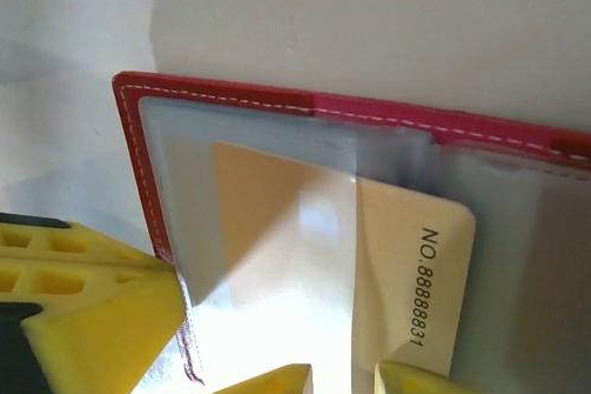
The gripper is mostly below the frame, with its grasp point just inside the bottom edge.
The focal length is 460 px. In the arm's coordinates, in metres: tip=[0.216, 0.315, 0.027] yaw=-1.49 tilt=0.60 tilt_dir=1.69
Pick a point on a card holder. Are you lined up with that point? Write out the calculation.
Card holder: at (588, 329)
Going straight down, the gripper lands at: (358, 371)
Error right in the image ~ 0.038 m
Error up in the image ~ 0.025 m
Image right, in the arm's axes = (cos(yaw), sin(yaw)) = (cos(-1.49), sin(-1.49)) = (0.081, -0.997)
Image up, in the arm's axes = (-sin(yaw), cos(yaw)) = (0.997, 0.081)
Move = error right * image right + error up * image up = 0.038 * (0.081, -0.997) + 0.025 * (0.997, 0.081) = (0.028, -0.036) m
Target = tip + move = (0.216, 0.315) + (0.028, -0.036) = (0.244, 0.279) m
Length of the move = sqrt(0.028**2 + (-0.036)**2) = 0.046 m
Lined up (within 0.02 m)? 0.046 >= 0.02, so no
